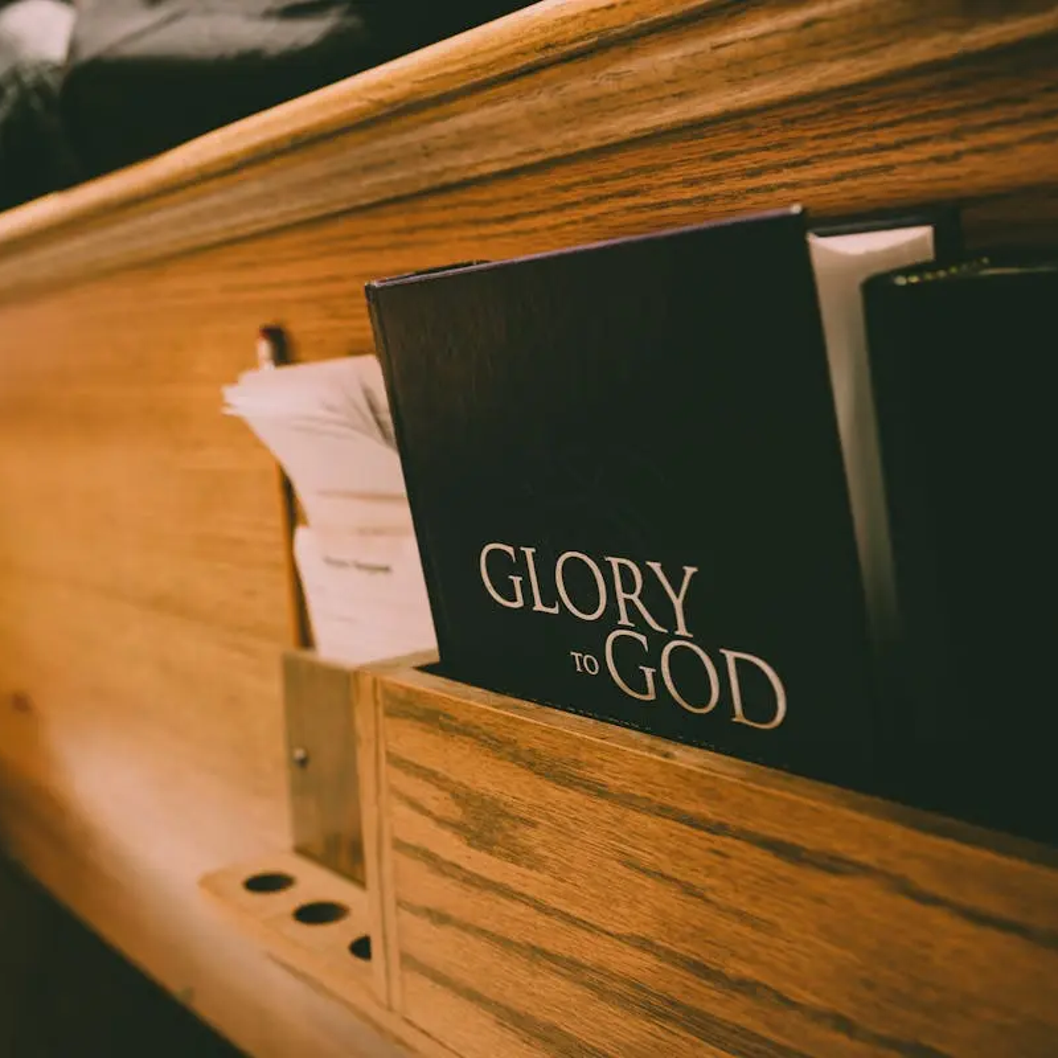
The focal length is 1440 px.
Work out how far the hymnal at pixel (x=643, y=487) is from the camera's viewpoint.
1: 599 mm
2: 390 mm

1

